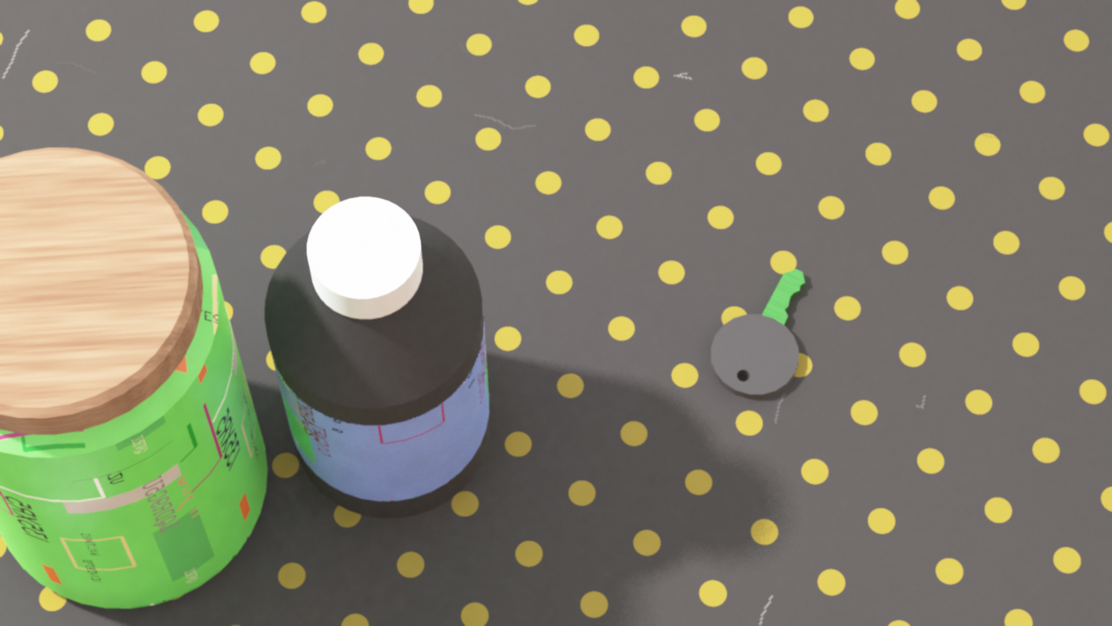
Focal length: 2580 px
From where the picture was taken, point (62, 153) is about 67 cm away.
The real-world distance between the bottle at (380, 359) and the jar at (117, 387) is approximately 8 cm.
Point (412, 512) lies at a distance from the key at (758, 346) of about 12 cm.
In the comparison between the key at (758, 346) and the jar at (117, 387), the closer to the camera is the jar.
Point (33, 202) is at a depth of 66 cm.
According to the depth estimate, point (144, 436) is 66 cm from the camera.
